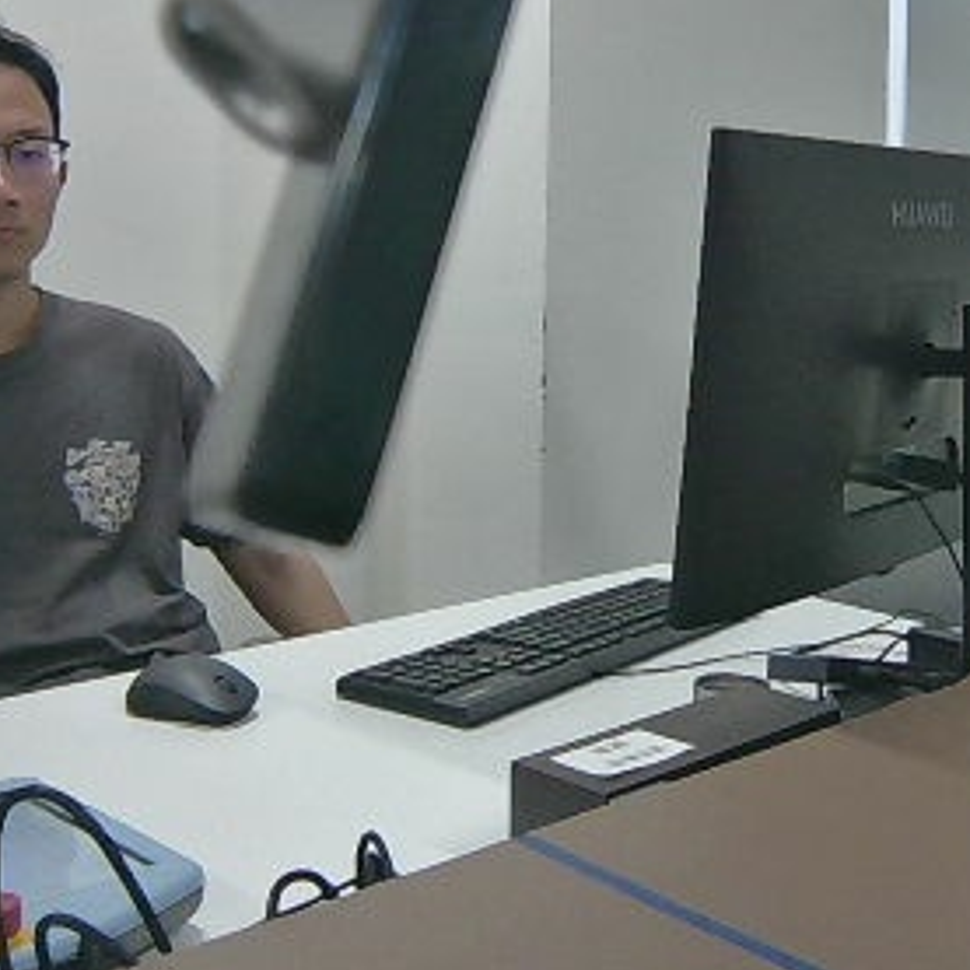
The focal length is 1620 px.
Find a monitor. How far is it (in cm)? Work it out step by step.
Position in the image: (852, 386)
Edge pixels: (844, 582), (884, 149)
Size in pixels = √((884 - 844)² + (582 - 149)²) = 435 px
True size ≈ 31.3 cm
Distance = focal length × true size / size in pixels = 1620 × 31.3 / 435 = 116.6 cm
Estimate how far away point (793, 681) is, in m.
1.27
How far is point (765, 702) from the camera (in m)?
1.09
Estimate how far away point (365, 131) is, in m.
0.11
